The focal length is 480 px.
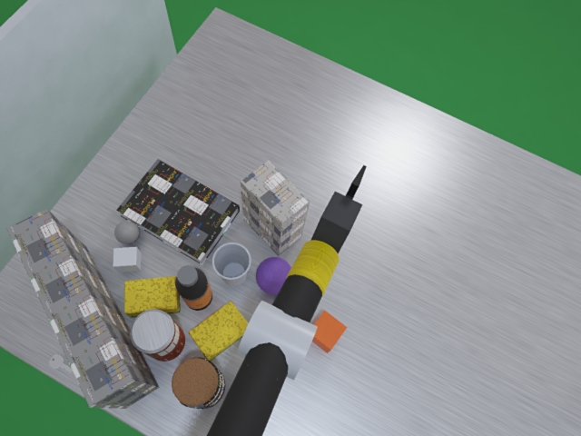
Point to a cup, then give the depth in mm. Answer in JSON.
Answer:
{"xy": [231, 262], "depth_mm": 887}

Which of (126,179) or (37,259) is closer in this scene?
(37,259)

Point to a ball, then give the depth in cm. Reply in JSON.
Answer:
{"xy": [126, 232], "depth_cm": 85.9}

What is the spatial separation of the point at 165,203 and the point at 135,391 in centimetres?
34.0

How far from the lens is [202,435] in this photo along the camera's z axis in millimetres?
778

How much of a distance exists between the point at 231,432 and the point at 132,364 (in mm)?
332

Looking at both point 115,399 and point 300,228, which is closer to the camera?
point 115,399

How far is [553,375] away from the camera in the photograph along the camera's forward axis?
847 millimetres

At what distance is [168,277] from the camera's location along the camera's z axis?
83.5 cm

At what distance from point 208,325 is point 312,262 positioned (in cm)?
35.1

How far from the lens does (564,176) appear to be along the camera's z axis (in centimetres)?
100.4

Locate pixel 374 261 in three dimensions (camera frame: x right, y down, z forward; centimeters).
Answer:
(16.0, 8.2, 90.9)

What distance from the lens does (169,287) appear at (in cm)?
82.8

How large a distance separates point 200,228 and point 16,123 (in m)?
0.441

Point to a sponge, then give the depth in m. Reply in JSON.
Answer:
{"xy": [219, 331], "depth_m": 0.813}

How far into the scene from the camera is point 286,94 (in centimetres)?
104.3

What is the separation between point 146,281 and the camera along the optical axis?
2.723 feet

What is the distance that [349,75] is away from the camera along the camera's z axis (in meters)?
1.071

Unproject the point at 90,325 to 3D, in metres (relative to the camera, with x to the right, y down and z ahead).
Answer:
(-0.275, 0.148, 0.658)
